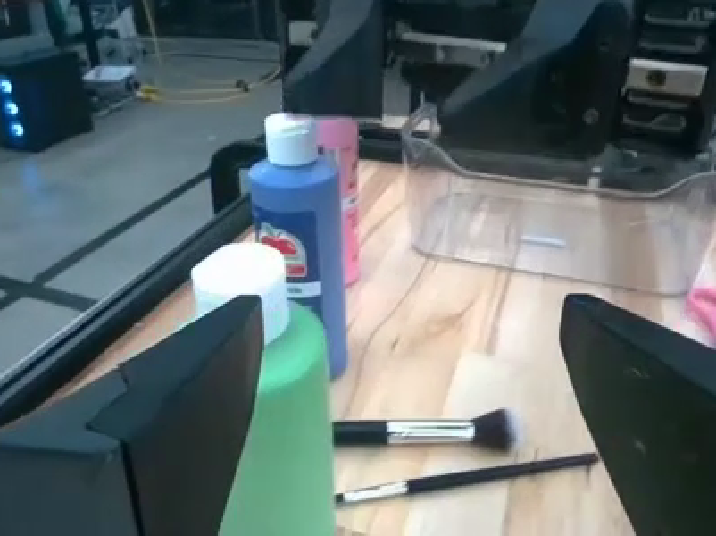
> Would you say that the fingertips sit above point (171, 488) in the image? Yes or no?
Yes.
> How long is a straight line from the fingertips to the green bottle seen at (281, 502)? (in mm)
It's 112 millimeters.
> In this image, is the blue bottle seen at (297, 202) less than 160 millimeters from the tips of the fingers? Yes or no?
No
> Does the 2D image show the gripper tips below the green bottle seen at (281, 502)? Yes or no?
No.
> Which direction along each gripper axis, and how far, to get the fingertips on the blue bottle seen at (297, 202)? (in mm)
The gripper should go 49 millimeters to the left, 39 millimeters down and 189 millimeters forward.
